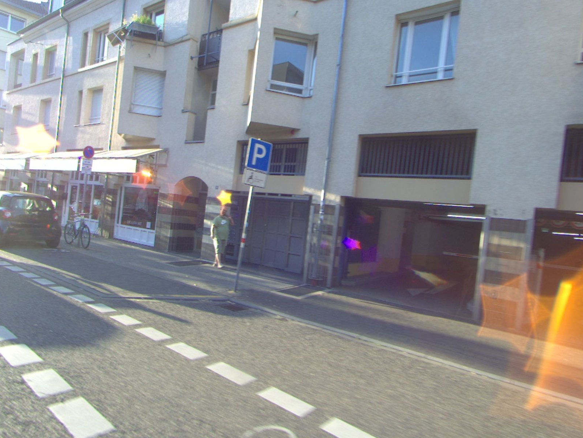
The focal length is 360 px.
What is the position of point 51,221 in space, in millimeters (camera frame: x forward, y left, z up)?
(10431, 7233, -58)

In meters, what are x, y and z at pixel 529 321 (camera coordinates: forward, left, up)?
(7.76, -4.96, -2.06)

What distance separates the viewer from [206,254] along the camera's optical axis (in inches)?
460

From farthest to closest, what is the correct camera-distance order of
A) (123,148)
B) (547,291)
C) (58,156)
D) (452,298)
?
(58,156)
(123,148)
(547,291)
(452,298)

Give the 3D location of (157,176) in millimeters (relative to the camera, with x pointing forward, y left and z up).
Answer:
(13287, 5028, 1520)

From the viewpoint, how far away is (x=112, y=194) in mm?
14891

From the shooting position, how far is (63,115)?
58.2 ft

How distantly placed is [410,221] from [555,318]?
7.45m

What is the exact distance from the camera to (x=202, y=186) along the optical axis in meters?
14.1

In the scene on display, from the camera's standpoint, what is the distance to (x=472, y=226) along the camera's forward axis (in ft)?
65.0

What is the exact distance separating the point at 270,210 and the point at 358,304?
5252mm

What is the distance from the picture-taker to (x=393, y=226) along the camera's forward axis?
13.3 metres

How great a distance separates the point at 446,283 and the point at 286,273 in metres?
5.83

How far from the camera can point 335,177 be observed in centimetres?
930

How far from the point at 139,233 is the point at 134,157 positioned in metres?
3.54

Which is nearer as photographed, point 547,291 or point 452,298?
point 452,298

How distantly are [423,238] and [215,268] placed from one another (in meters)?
10.6

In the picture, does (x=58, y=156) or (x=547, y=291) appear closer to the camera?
(x=547, y=291)

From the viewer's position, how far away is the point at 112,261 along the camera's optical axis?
9651 millimetres

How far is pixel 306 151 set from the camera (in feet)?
37.7

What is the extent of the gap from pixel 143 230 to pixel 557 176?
42.3ft

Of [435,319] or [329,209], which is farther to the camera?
[329,209]

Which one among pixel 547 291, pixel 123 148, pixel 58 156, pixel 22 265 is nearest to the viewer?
pixel 22 265
